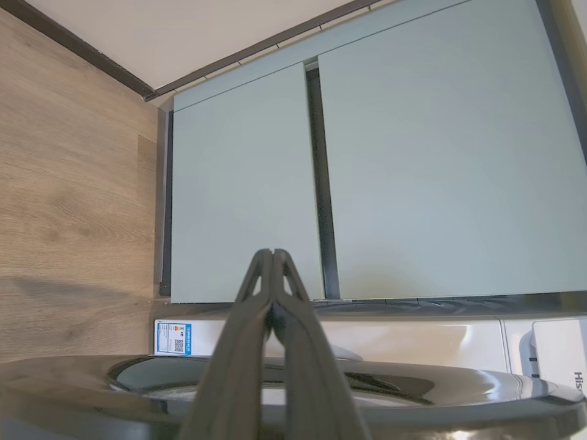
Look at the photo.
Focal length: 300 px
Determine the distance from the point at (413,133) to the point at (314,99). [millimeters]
211 millimetres.

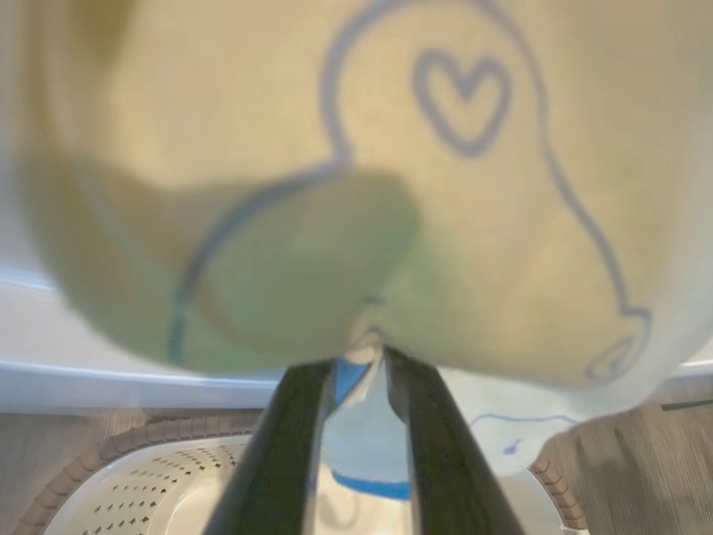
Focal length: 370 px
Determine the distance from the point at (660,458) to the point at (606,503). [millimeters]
105 millimetres.

